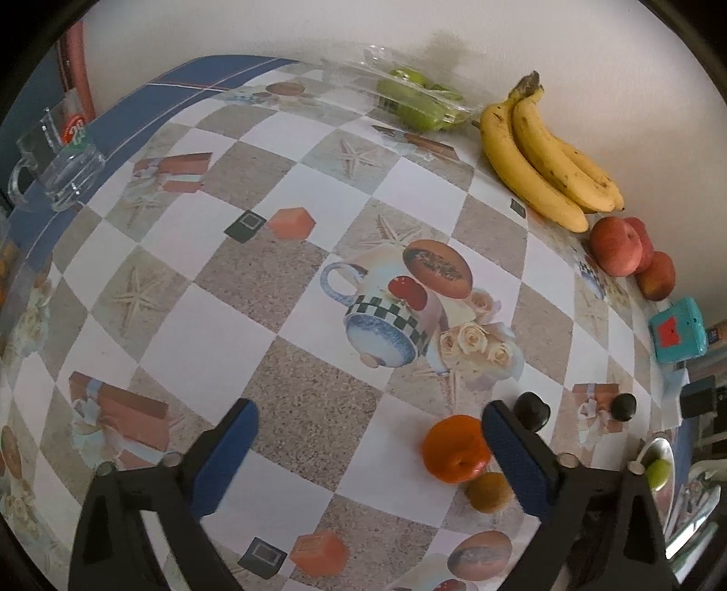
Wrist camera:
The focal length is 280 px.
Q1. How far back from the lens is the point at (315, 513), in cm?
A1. Approx. 12 cm

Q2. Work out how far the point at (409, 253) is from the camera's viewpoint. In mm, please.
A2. Approx. 185 mm

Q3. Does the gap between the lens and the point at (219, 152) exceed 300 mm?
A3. No

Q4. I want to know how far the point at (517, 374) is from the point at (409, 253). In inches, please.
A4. Approx. 4 in

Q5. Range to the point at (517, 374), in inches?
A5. Approx. 7 in

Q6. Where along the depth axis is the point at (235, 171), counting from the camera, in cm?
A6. Approx. 18 cm

